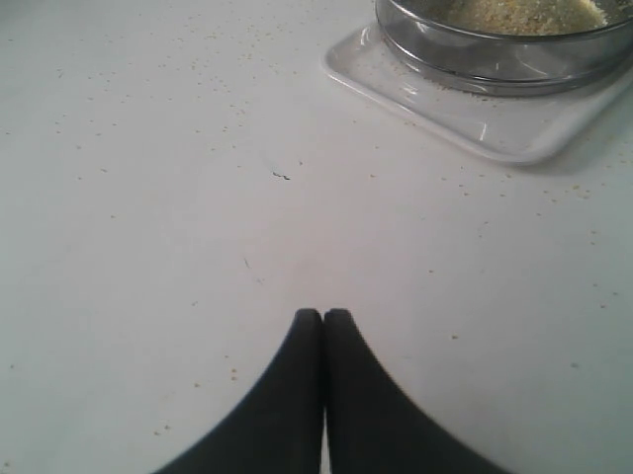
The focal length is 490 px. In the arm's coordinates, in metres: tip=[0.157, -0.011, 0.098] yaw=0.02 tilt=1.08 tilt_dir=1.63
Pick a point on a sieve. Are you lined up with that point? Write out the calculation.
Sieve: at (494, 60)
Spot straight below the gripper: (337, 457)
Error right in the picture ≈ 0.109 m
Error up in the picture ≈ 0.228 m
Picture right, in the arm's axes = (cos(yaw), sin(yaw)) = (cos(0.02), sin(0.02)) = (1.000, 0.020)
Picture up, in the arm's axes = (-sin(yaw), cos(yaw)) = (-0.020, 1.000)
Move = error right × picture right + error up × picture up = 0.109 × (1.000, 0.020) + 0.228 × (-0.020, 1.000) = (0.104, 0.230) m
Target = tip + move = (0.157, -0.011) + (0.104, 0.230) = (0.261, 0.219) m
Length of the move = √(0.104² + 0.230²) = 0.252 m
Lined up (within 0.02 m)? 0.252 ≥ 0.02, so no
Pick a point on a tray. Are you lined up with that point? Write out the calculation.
Tray: at (476, 123)
Spot straight below the gripper: (337, 457)
Error right in the picture ≈ 0.097 m
Error up in the picture ≈ 0.203 m
Picture right, in the arm's axes = (cos(yaw), sin(yaw)) = (cos(0.02), sin(0.02)) = (1.000, 0.020)
Picture up, in the arm's axes = (-sin(yaw), cos(yaw)) = (-0.020, 1.000)
Move = error right × picture right + error up × picture up = 0.097 × (1.000, 0.020) + 0.203 × (-0.020, 1.000) = (0.093, 0.205) m
Target = tip + move = (0.157, -0.011) + (0.093, 0.205) = (0.250, 0.194) m
Length of the move = √(0.093² + 0.205²) = 0.225 m
Lined up (within 0.02 m)? 0.225 ≥ 0.02, so no
